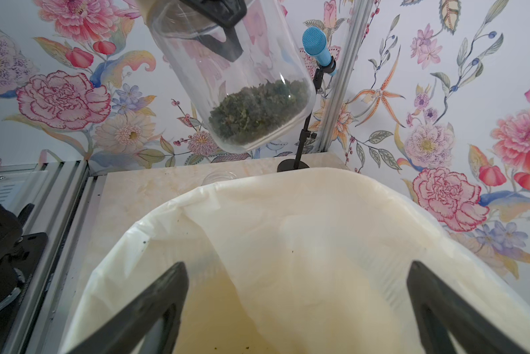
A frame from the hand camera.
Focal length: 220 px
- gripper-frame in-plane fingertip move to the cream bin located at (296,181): left: 0.1 inches; down: 1.5 inches
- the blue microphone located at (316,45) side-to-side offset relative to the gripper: right: 1.4 inches
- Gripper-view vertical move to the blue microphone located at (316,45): up
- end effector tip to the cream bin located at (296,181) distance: 5.1 inches
